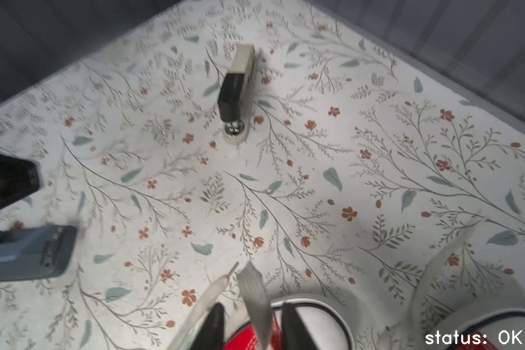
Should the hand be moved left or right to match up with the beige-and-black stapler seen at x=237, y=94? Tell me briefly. Left, no doubt.
